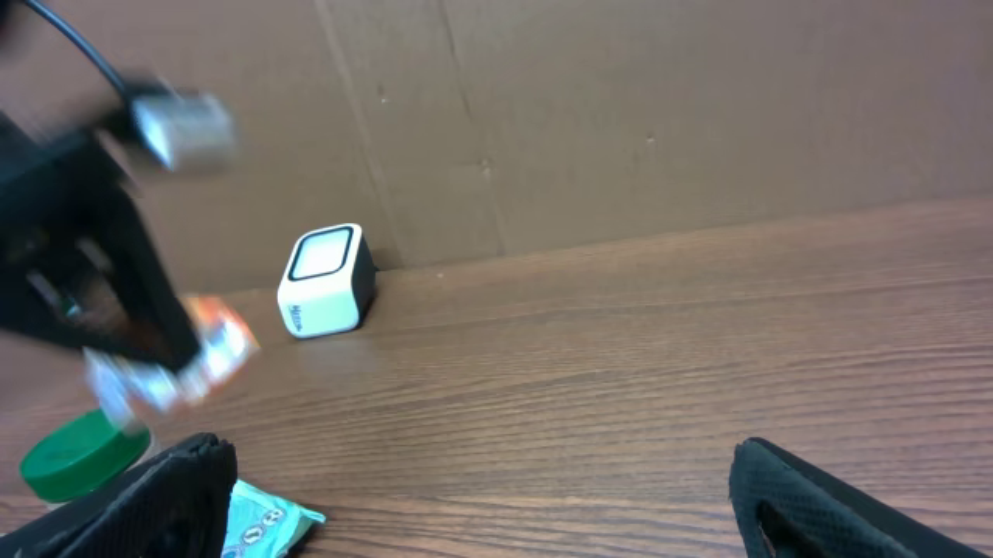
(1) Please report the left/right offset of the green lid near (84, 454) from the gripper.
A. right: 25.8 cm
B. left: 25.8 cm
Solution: B
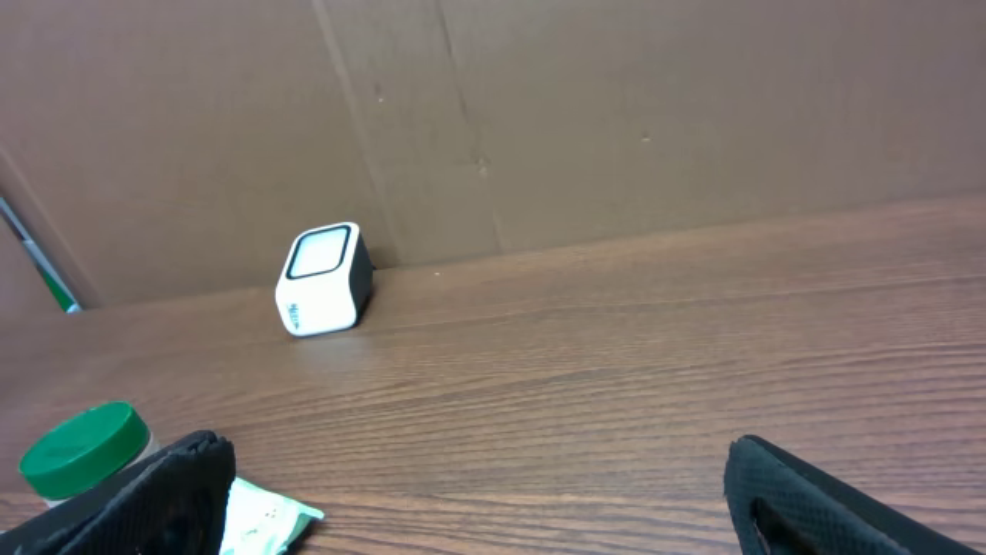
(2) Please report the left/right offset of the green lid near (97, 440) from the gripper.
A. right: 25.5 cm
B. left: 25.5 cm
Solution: B
